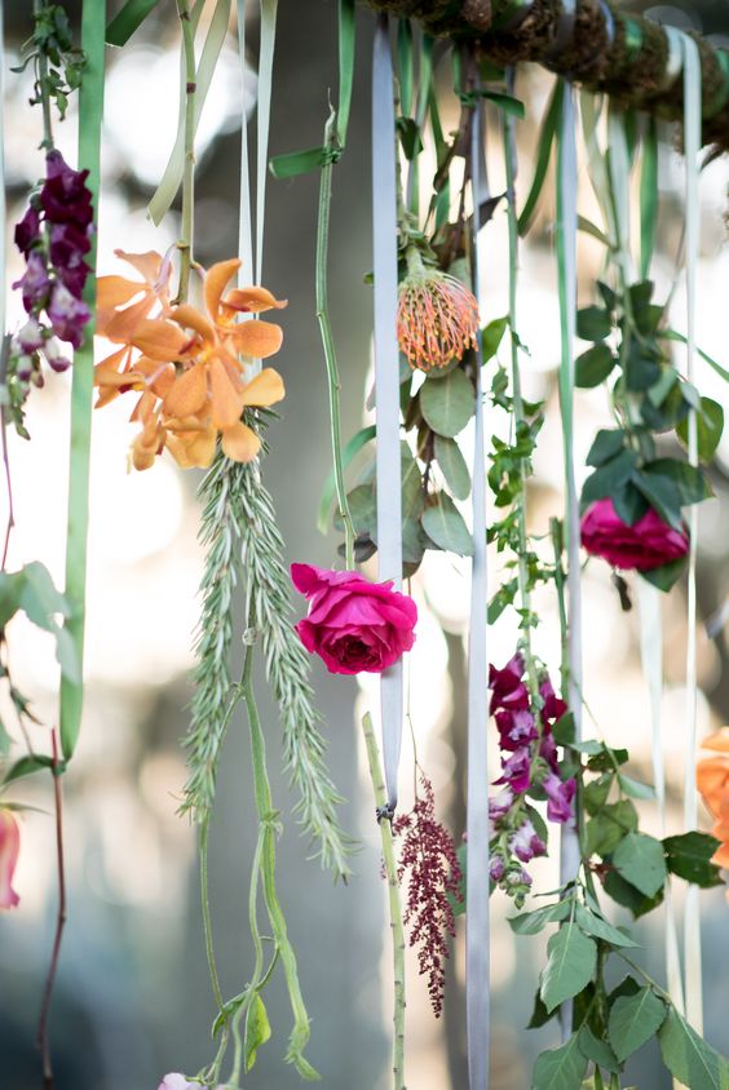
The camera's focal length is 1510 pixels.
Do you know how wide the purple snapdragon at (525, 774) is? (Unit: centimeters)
Roughly 4.8 cm.
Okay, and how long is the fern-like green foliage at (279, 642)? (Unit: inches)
Probably 9.6 in.
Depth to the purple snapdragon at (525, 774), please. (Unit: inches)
Close to 39.3 in.
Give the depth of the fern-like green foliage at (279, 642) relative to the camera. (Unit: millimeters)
The camera is 871 mm from the fern-like green foliage at (279, 642).
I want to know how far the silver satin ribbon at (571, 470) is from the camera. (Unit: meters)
Looks like 1.017 m.
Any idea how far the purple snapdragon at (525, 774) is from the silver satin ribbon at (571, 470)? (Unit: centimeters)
~20.5 cm
